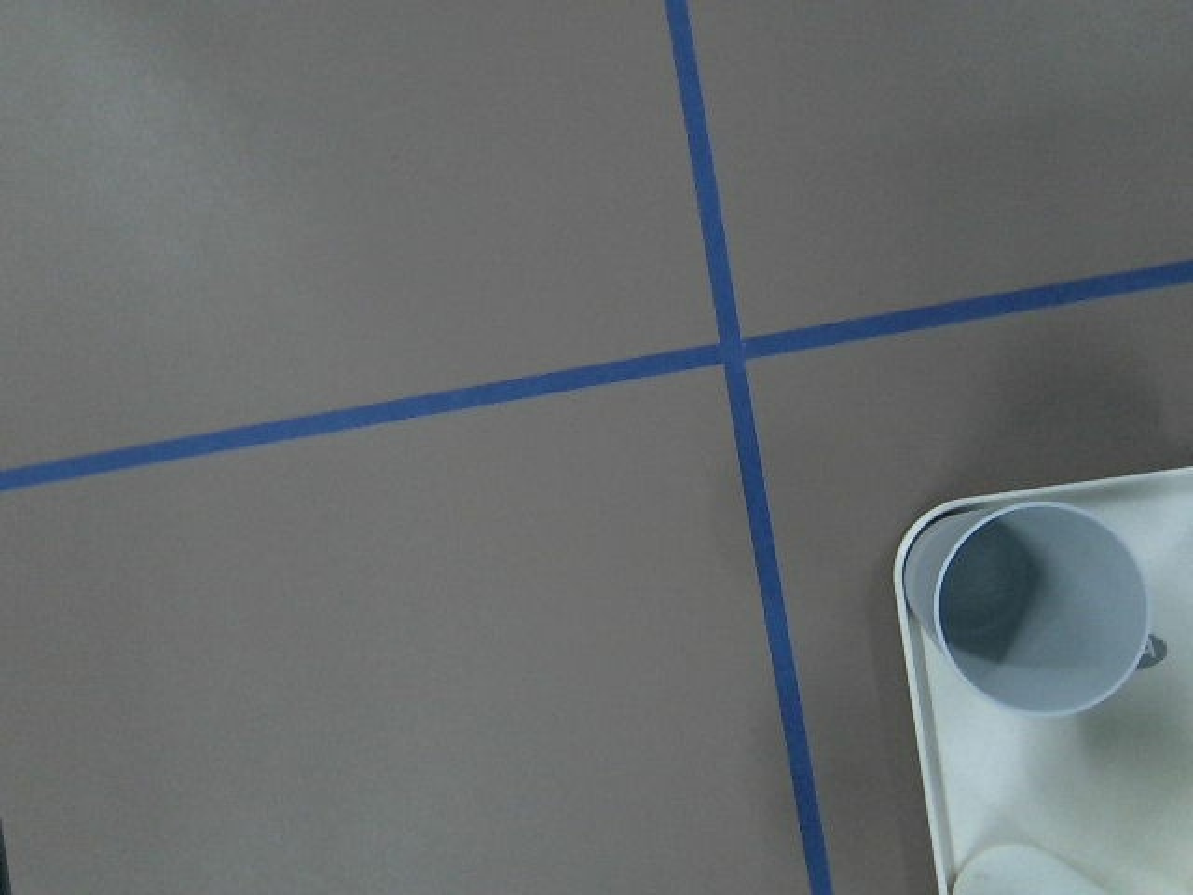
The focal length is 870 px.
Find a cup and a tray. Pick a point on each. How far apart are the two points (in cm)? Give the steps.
Cup: pixel (1029, 595), depth ≈ 38.4 cm
Tray: pixel (1091, 787), depth ≈ 39.1 cm
Difference in the image plane ≈ 9.4 cm
Depth difference = 39.1 - 38.4 = 0.7 cm
Distance = √(difference in the image plane² + depth difference²) = √(9.4² + 0.7²) = 9.4 cm
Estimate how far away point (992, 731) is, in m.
0.394
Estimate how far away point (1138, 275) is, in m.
0.392
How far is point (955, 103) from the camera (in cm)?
39.8
